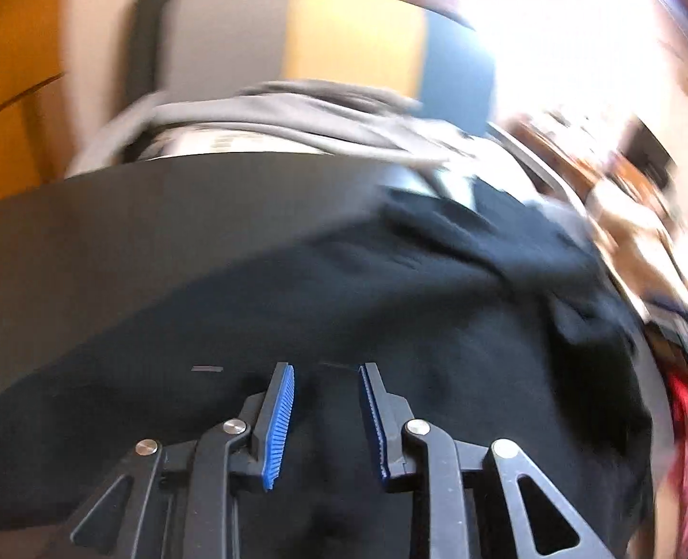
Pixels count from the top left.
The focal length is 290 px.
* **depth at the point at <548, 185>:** 76.3 cm.
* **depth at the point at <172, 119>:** 55.4 cm.
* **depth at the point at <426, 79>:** 73.9 cm.
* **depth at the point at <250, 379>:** 15.4 cm.
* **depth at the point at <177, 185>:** 28.1 cm.
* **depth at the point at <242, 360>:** 16.1 cm.
